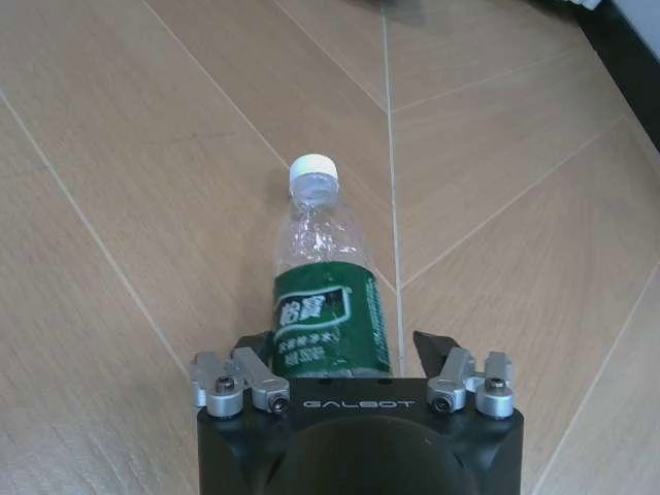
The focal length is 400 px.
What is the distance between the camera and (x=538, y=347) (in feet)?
0.95

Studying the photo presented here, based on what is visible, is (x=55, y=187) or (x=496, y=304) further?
(x=496, y=304)

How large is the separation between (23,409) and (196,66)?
0.28 metres

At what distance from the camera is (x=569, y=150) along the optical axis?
0.46 meters

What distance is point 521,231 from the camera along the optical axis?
0.36m

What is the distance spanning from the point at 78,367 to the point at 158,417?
4.7 centimetres

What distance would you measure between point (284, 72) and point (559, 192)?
29.6 centimetres

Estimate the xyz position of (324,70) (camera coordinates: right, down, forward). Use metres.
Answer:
(-0.001, -0.175, 0.391)

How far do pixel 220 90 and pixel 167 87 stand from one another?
4.1cm

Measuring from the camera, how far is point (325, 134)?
34.7 cm

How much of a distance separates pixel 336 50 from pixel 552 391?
36.5 centimetres

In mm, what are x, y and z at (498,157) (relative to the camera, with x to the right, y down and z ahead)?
(176, -95, 407)

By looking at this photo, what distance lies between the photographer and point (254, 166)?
0.993 feet

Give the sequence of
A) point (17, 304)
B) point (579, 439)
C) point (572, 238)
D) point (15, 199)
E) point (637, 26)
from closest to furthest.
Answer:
point (17, 304), point (15, 199), point (579, 439), point (572, 238), point (637, 26)

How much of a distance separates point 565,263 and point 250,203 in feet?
0.89

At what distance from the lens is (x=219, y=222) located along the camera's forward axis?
10.55 inches

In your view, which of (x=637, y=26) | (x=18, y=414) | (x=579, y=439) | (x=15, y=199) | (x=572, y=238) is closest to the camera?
(x=18, y=414)

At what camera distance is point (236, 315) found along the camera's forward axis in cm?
24.2

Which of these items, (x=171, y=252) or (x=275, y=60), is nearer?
(x=171, y=252)

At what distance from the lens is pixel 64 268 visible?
22.2cm

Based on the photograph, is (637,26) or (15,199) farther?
(637,26)

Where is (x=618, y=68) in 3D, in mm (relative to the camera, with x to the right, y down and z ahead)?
(448, -279, 612)

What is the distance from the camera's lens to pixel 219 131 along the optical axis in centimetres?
30.8
